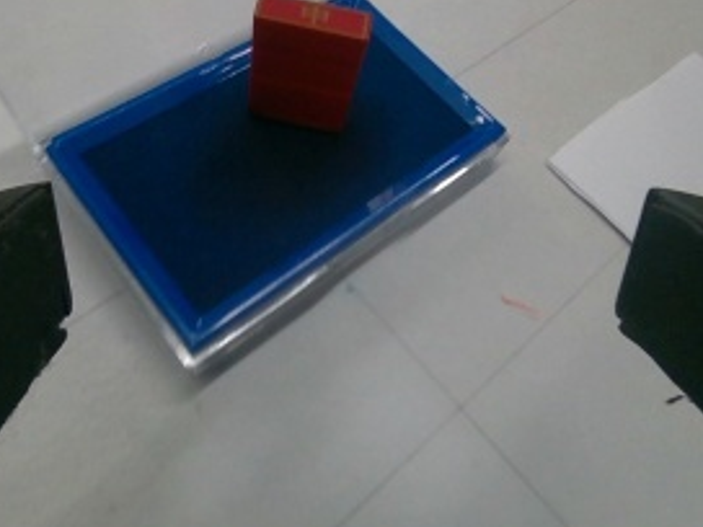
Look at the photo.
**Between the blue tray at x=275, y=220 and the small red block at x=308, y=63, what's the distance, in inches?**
1.9 inches.

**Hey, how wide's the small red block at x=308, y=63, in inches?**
1.2 inches.

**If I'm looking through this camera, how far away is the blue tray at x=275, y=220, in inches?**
6.8 inches.

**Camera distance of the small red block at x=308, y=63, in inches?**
6.4 inches.

